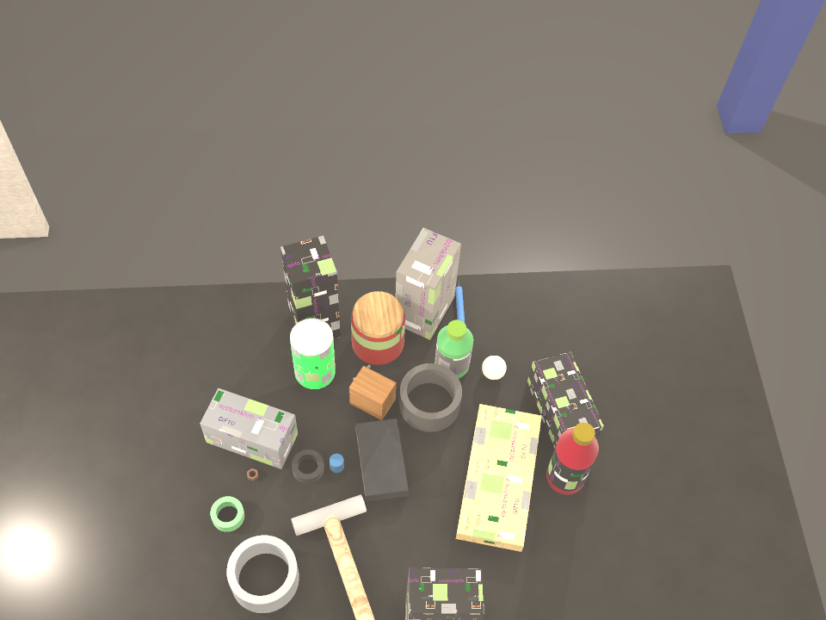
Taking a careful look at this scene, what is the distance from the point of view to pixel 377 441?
1.583 m

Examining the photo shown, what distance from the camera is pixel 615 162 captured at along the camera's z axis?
10.218 ft

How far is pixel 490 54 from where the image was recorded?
10.925ft

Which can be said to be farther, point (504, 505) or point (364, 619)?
point (504, 505)

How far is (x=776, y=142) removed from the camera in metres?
3.178

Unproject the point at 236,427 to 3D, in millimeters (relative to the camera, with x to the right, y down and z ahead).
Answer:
(-266, 176, 1535)

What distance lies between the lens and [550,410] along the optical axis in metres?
1.584

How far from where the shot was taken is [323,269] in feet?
5.025

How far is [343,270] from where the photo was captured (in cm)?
287.7

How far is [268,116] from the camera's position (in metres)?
3.161

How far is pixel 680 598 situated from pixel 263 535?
61.5 centimetres

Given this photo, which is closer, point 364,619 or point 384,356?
point 364,619

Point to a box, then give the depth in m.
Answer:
[381,460], 1.567 m

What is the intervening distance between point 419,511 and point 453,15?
2273mm

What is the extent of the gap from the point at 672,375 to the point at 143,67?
7.230 feet

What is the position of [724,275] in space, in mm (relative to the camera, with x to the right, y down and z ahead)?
(548, -60, 1794)

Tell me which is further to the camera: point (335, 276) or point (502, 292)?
point (502, 292)

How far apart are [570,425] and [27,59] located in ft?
8.006
